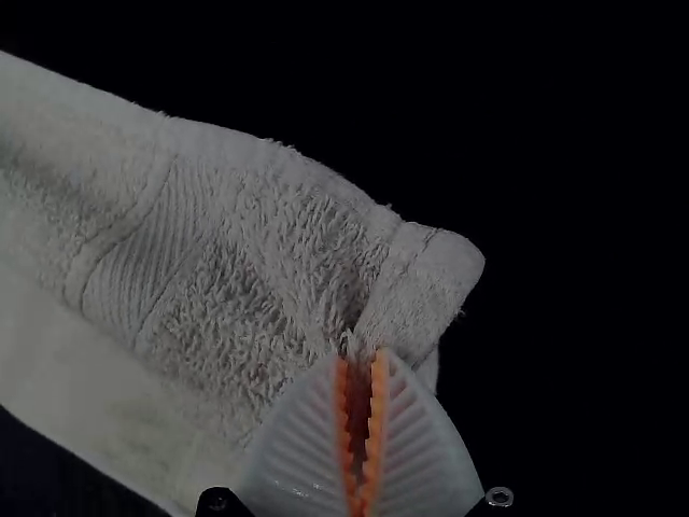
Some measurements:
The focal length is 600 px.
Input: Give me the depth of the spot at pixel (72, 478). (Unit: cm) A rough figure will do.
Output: The spot at pixel (72, 478) sits about 25 cm away.
